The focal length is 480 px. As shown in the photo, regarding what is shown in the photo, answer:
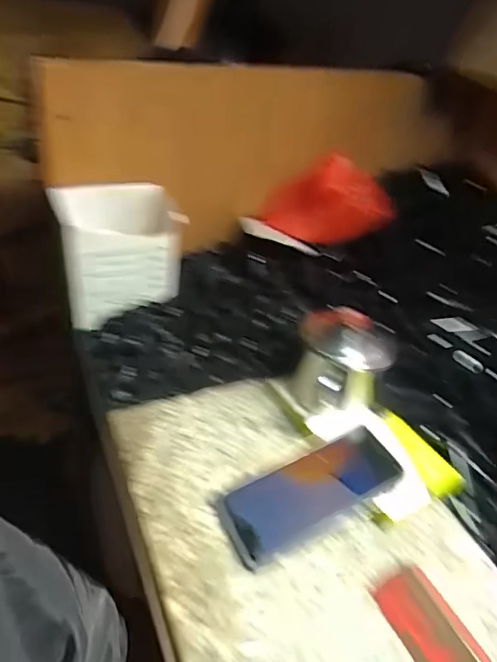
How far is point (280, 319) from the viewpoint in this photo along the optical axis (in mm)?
575

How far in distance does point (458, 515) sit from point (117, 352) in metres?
0.38

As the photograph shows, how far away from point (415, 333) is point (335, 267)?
5.17 inches

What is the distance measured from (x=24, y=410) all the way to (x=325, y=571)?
994 mm

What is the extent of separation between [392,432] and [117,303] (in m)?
0.34

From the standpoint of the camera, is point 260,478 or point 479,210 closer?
point 260,478

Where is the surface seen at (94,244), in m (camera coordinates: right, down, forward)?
(-0.166, -0.093, 0.514)

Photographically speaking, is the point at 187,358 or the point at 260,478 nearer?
the point at 260,478

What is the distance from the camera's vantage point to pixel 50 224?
884mm

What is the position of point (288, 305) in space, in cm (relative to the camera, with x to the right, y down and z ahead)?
(4.9, -3.2, 59.0)

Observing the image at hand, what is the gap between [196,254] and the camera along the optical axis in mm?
669

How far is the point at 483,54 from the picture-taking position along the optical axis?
24.02 inches

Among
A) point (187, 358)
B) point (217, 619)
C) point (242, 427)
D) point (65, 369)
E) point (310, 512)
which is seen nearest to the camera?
point (217, 619)

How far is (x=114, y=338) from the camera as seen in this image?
0.55 metres

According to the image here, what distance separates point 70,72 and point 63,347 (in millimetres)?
728

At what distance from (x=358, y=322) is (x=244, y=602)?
0.25 m

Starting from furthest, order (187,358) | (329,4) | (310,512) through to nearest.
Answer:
(329,4)
(187,358)
(310,512)

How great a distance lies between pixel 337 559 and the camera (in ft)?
1.26

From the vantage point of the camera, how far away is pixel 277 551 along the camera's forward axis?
0.37 metres

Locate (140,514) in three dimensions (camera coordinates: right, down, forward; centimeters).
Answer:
(-8.9, 15.2, 39.7)

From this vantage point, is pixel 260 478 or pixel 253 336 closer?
pixel 260 478

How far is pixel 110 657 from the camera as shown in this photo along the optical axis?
26.0 centimetres

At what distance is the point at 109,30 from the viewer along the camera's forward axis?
106.3 cm
